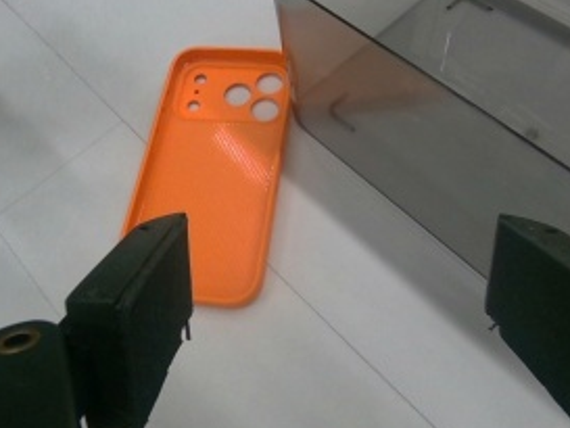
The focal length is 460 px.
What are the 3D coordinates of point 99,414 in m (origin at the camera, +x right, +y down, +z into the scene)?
(-0.029, 0.031, 0.070)

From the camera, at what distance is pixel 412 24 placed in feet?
0.937

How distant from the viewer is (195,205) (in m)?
0.245

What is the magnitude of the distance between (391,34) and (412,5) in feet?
0.102

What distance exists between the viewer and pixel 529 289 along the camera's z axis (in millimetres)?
85

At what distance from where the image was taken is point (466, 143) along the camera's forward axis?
0.154m

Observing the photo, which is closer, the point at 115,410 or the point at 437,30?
the point at 115,410

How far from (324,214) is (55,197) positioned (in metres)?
0.152

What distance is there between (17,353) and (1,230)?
0.225m

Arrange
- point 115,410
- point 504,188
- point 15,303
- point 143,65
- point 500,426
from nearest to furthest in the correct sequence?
point 115,410 → point 504,188 → point 500,426 → point 15,303 → point 143,65

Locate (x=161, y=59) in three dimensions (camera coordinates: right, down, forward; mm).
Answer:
(-79, -100, 296)

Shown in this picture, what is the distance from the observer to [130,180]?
260mm

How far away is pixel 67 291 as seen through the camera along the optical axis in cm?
23.5

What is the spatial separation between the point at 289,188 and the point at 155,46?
141 millimetres

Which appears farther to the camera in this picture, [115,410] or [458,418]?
[458,418]

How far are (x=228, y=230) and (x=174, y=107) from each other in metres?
0.089

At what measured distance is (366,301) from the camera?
216 mm

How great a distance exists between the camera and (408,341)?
0.676 feet

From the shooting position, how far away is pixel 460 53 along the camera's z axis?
0.272 m

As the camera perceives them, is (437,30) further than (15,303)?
Yes

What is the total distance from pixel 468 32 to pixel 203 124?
17.3cm

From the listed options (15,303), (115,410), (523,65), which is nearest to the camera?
(115,410)

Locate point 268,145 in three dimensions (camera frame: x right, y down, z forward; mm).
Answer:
(-9, -39, 257)
